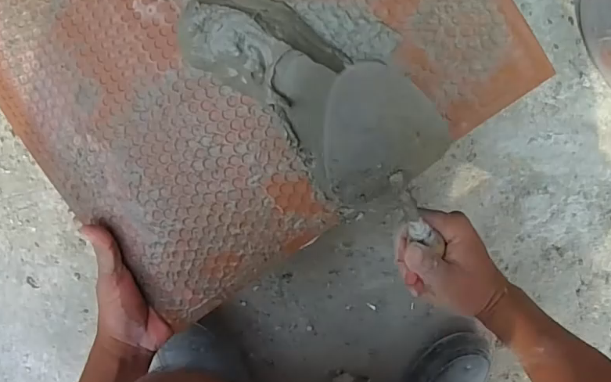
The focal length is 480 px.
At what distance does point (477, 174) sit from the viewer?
52.7cm

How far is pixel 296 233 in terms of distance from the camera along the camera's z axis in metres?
0.39

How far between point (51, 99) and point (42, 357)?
1.333ft

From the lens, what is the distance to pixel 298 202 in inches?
14.95

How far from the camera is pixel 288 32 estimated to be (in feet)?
1.10

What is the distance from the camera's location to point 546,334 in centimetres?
34.8

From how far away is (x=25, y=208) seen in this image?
528 mm

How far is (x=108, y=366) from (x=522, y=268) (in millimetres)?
501

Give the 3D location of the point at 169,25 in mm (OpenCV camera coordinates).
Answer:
(-108, -129, 352)

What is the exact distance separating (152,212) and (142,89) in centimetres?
10.2

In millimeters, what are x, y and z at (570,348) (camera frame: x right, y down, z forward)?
(217, 128, 339)

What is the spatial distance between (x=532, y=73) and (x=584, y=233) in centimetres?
29.8

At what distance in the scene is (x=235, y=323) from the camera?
0.57 m

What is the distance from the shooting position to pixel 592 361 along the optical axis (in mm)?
331

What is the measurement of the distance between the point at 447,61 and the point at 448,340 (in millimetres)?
373

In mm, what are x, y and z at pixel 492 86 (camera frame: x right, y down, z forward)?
(142, -83, 346)

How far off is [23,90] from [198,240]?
212mm

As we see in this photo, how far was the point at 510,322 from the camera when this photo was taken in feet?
1.21
